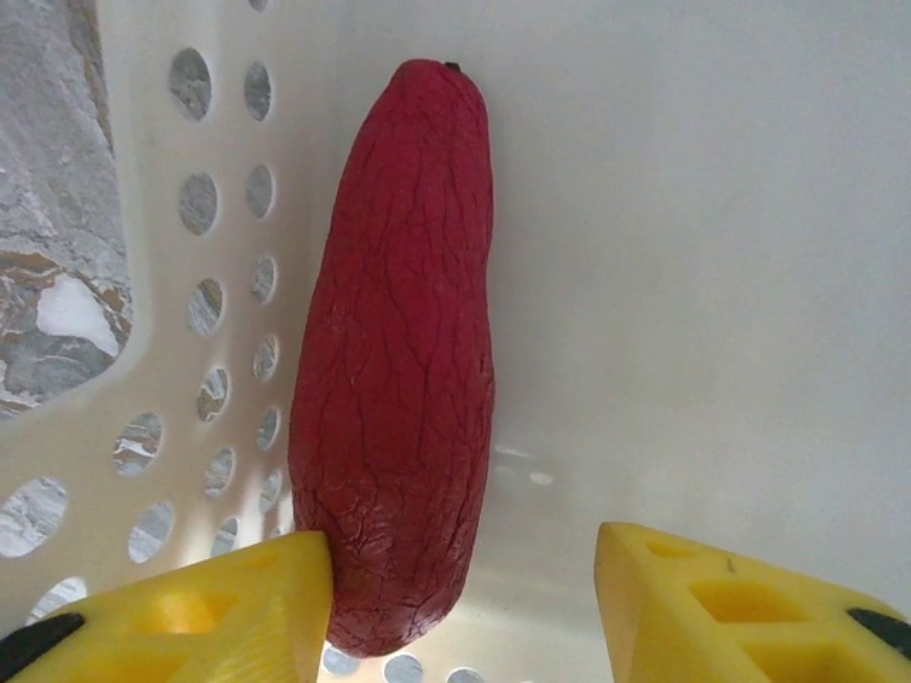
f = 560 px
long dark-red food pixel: (399, 356)
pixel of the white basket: (712, 212)
